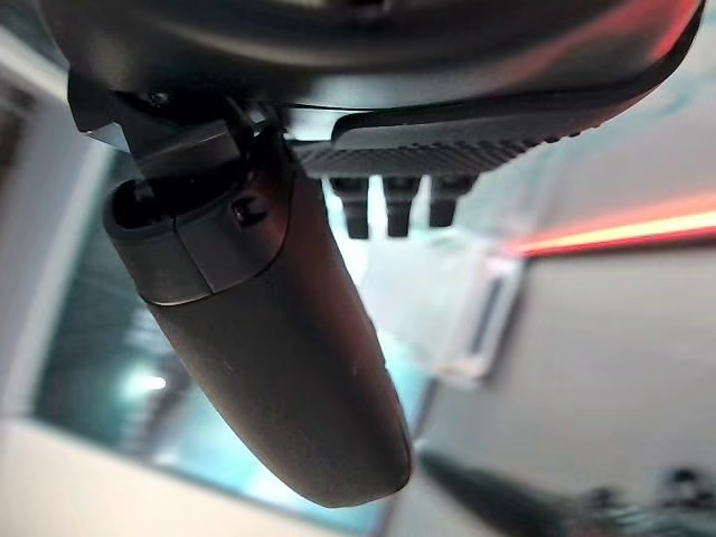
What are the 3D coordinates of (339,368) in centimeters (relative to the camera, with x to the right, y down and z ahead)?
(-0.3, 1.8, 6.9)

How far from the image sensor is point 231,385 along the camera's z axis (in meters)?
0.067

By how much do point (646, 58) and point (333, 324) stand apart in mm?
64

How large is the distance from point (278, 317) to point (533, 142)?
0.057m

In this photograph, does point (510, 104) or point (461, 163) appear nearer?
point (510, 104)

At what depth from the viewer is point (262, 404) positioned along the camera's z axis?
0.069 m

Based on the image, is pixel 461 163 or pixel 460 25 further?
pixel 461 163

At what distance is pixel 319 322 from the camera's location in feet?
0.210

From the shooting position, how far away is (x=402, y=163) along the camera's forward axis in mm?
76

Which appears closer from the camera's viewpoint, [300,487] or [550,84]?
[550,84]

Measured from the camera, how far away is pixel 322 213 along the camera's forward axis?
2.53 inches

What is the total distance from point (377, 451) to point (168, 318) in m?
0.056

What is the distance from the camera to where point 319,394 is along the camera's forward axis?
70mm

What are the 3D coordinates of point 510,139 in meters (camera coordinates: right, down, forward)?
(0.028, -0.026, 0.062)

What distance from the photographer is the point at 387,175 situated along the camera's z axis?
0.084m

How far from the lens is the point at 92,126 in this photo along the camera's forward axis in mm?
50

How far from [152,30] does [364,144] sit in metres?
0.035

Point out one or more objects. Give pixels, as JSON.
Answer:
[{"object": "white armchair", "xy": [460, 308]}, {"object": "red light strip", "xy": [628, 231]}]
